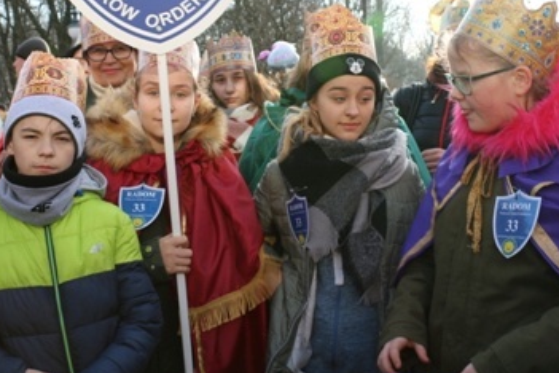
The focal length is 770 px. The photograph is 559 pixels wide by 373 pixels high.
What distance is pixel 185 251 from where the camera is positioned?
2.75 meters

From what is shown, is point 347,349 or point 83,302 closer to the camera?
point 83,302

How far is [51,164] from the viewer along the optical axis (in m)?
2.64

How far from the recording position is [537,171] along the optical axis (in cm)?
238

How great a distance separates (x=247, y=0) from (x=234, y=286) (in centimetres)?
2236

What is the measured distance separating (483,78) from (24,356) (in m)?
1.74

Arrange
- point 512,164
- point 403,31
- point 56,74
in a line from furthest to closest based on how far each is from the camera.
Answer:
point 403,31, point 56,74, point 512,164

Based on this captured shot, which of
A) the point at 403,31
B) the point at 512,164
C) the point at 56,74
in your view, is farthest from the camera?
the point at 403,31

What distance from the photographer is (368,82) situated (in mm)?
3129

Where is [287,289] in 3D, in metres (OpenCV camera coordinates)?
(0.03, 0.41, 3.10)

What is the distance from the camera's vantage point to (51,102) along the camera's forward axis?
2710 mm

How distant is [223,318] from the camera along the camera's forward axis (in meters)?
3.05

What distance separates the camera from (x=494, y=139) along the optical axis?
247 cm

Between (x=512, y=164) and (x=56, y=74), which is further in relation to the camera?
(x=56, y=74)

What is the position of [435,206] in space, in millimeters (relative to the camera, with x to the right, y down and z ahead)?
(518, 66, 2654)

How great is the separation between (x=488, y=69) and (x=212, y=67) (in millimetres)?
3520

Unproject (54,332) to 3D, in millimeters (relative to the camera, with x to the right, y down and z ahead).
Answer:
(-750, 488, 2513)

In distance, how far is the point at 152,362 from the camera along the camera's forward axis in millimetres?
2984

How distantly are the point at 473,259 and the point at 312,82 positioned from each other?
1.07 m

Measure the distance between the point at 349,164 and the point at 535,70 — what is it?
79 centimetres

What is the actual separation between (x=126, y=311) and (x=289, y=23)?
22.0 meters

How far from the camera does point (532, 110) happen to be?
96.0 inches
